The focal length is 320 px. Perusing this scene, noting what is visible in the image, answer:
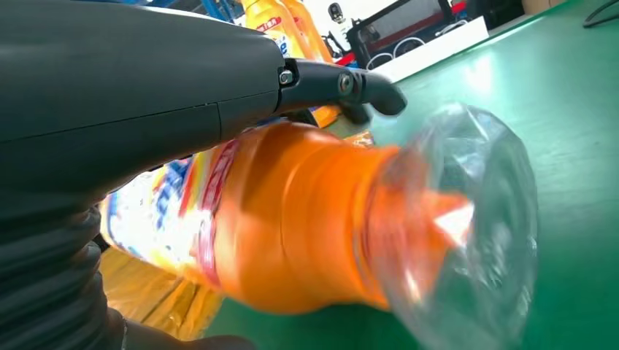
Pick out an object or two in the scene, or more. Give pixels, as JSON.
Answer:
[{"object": "clear cap", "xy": [459, 225]}]

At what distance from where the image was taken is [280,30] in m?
0.555
